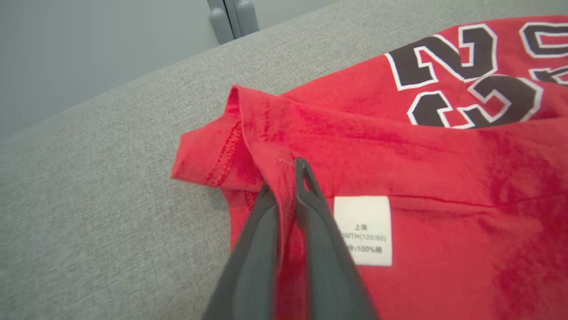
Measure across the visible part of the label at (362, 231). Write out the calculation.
True size: about 3.0 cm
Opposite edges: (362, 196), (363, 265)
Size in pixels = sqrt((363 - 362)^2 + (265 - 196)^2) = 69 px
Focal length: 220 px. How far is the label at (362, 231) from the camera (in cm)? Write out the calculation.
Distance = focal length * true size / size in pixels = 220 * 3.0 / 69 = 9.6 cm
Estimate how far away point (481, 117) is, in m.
0.131
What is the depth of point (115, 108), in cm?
17.8
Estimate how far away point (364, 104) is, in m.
0.136
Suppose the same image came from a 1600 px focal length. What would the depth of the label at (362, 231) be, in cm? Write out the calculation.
Distance = focal length * true size / size in pixels = 1600 * 3.0 / 69 = 69.6 cm
